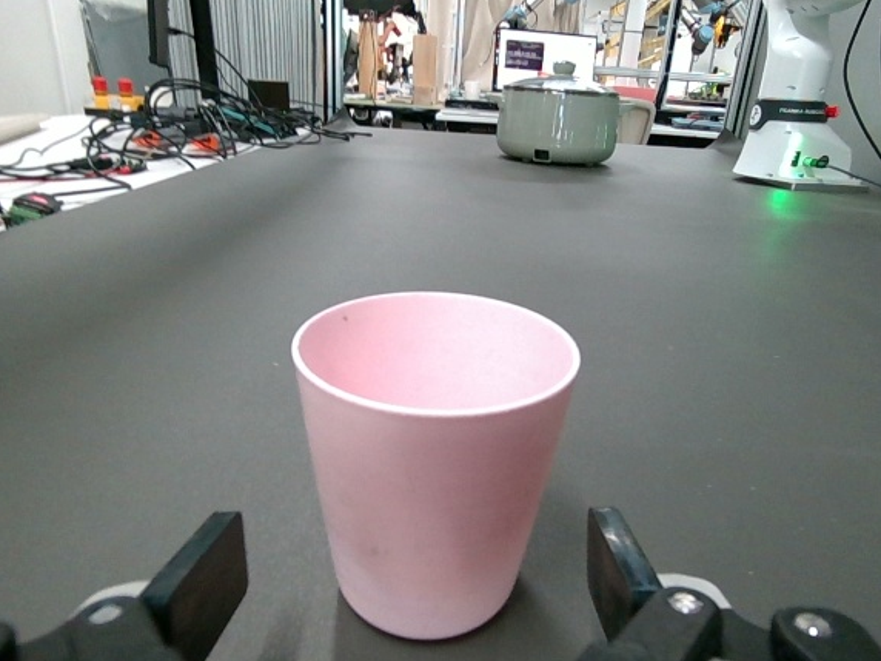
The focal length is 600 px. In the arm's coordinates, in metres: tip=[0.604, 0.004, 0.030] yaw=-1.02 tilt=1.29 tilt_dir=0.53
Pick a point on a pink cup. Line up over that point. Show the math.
Pink cup: at (433, 395)
Going straight down, the gripper lands at: (419, 619)
Offset right in the image ≈ 0.002 m
Offset up in the image ≈ 0.041 m
Image right, in the arm's axes = (cos(yaw), sin(yaw)) = (cos(-1.02), sin(-1.02)) = (0.523, -0.852)
Image up, in the arm's axes = (-sin(yaw), cos(yaw)) = (0.852, 0.523)
Move = offset right * image right + offset up * image up = 0.002 * (0.523, -0.852) + 0.041 * (0.852, 0.523) = (0.036, 0.020) m
Goal = tip + move = (0.604, 0.004) + (0.036, 0.020) = (0.640, 0.024) m
Length of the move = sqrt(0.036^2 + 0.020^2) = 0.041 m
Lined up already (within 0.02 m)? 0.041 >= 0.02, so no
